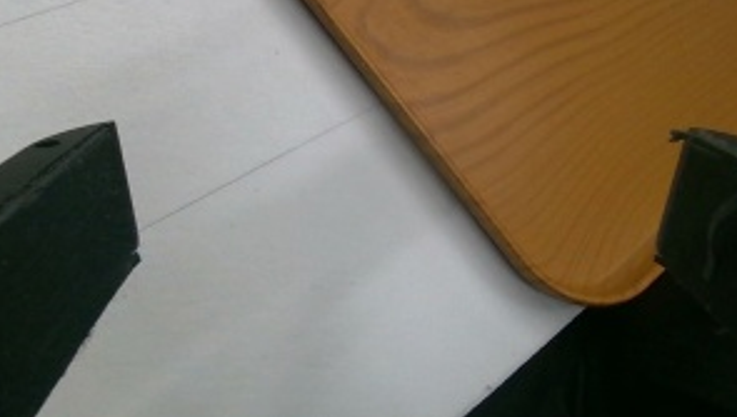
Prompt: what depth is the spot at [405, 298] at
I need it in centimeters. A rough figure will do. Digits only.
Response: 18

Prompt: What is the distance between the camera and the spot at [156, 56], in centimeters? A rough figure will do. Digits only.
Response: 20

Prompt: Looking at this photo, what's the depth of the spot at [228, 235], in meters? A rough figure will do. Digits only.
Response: 0.18

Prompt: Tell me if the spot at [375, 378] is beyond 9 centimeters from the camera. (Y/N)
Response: Y

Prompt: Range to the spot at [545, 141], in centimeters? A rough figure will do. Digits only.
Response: 22

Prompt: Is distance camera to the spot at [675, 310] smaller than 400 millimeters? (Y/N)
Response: Y

